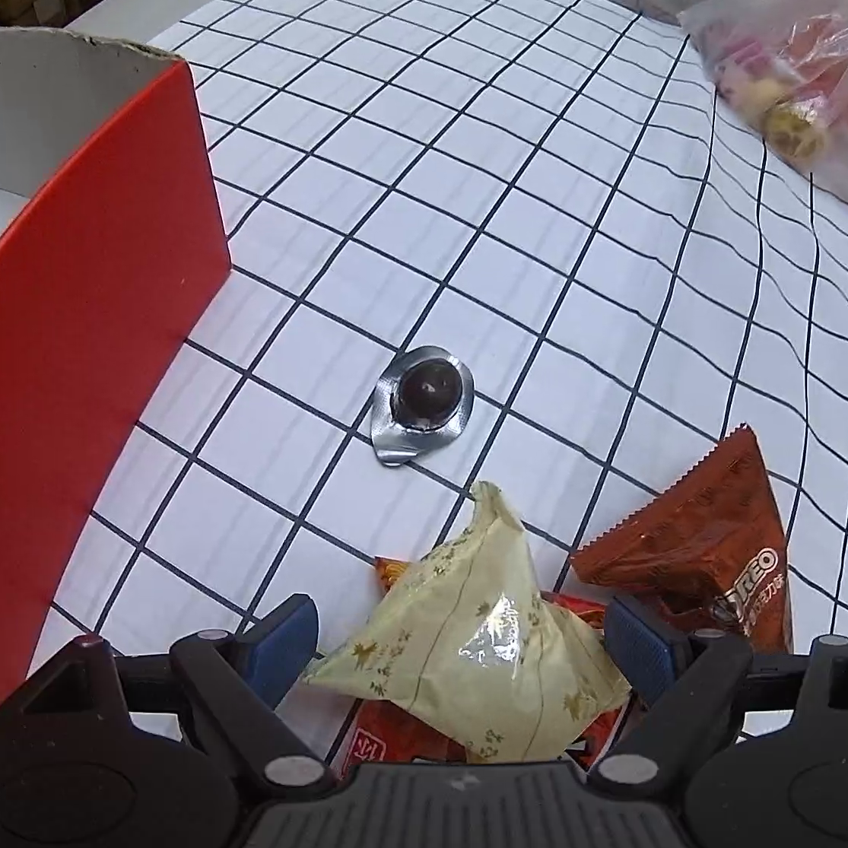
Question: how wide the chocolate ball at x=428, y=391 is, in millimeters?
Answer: 24 millimeters

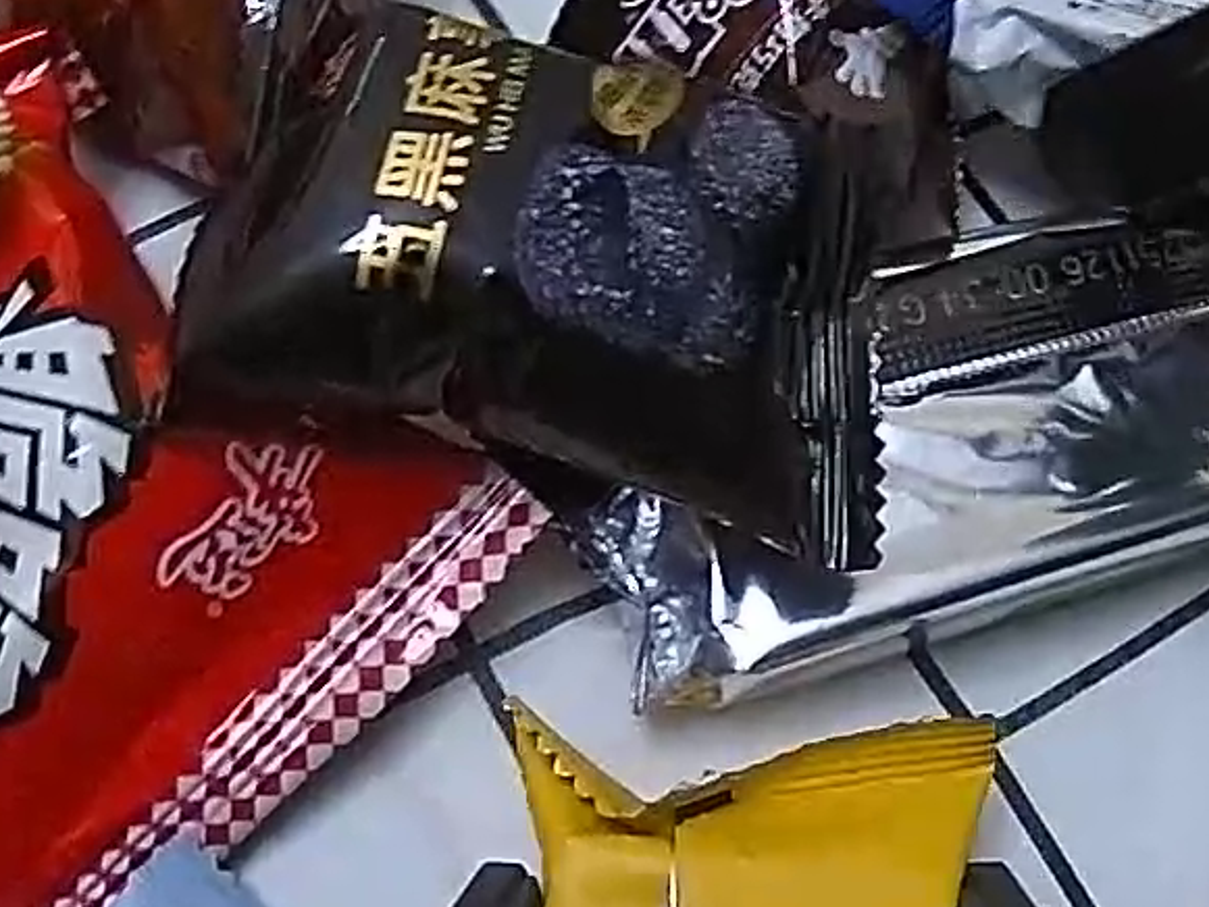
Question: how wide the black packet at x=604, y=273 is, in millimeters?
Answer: 41 millimeters

